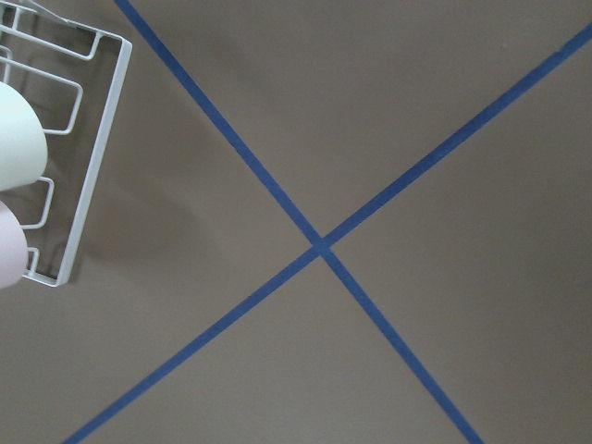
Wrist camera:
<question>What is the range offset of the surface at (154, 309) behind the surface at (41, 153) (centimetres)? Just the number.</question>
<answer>9.6</answer>
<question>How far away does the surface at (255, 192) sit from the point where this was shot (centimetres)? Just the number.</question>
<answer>36.0</answer>
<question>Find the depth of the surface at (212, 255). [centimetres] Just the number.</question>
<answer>37.0</answer>
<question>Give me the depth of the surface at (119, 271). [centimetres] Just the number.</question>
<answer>38.2</answer>
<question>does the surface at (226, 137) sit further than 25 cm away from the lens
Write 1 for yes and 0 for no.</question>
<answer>1</answer>
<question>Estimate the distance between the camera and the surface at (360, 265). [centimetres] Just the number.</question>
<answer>35.5</answer>
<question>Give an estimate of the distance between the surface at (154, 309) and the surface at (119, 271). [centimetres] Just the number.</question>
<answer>4.5</answer>
